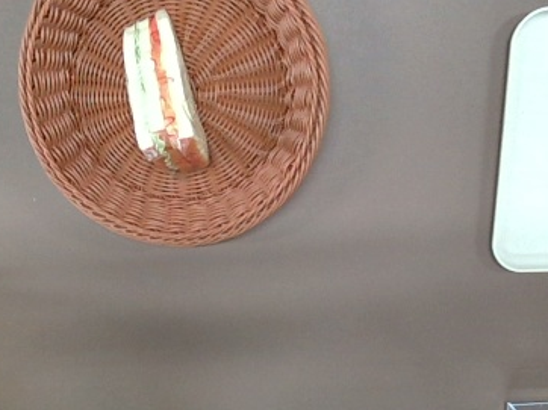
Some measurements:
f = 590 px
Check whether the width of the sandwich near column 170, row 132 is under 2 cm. no
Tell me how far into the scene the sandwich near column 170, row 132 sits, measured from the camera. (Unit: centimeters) approximately 51.4 cm
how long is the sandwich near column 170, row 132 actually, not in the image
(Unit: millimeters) approximately 143 mm
